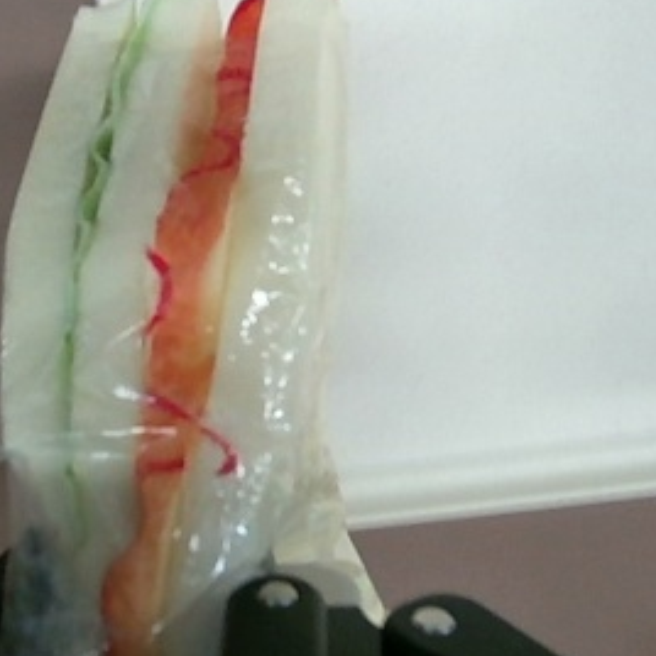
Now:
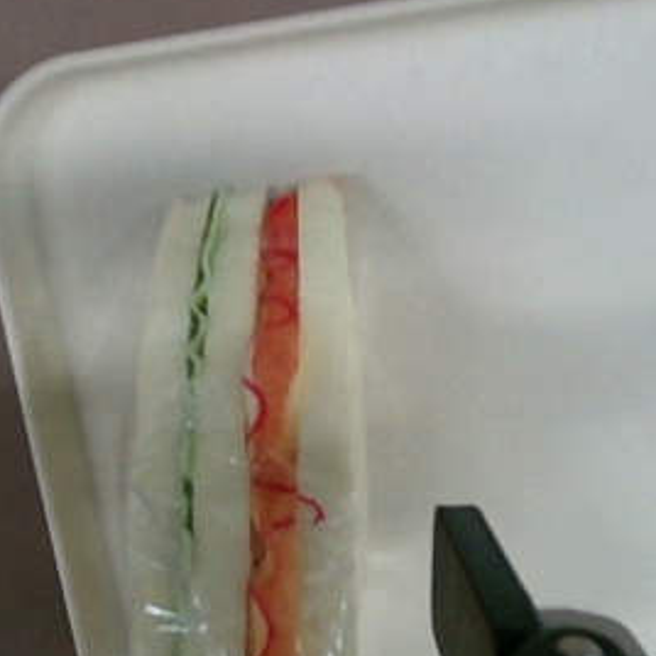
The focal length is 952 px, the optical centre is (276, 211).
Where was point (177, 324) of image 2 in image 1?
moved
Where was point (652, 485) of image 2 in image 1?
[628, 148]
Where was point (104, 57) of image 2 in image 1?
out of view
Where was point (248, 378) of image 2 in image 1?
moved
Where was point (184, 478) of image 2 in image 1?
moved
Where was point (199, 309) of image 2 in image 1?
moved
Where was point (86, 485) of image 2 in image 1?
hidden
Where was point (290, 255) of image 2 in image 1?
moved
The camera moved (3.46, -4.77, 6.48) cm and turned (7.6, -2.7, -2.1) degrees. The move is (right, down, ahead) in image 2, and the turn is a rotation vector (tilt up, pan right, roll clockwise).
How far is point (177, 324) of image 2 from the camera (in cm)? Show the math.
Match in image 1: it moved, so can't triangulate
Depth ≈ 21.1 cm
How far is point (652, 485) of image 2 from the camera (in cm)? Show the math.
Match in image 1: (628, 148)
Lens distortion: small
Corrected for the turn = (628, 148) rotated by (-7.6, 2.7, 2.1) degrees = (680, 289)
Parallax in y = 289 − 485 = -196 px
Pixels from centre = 289 − 211 = 78 px
Depth = (focal length × move down − pixels from centre × move ahead) ÷ parallax = (952 × (-4.77) − 78 × 6.48) ÷ (-196) = (-4541.04 − 505.44) ÷ (-196) = -5046.48 ÷ (-196) = 25.7 cm
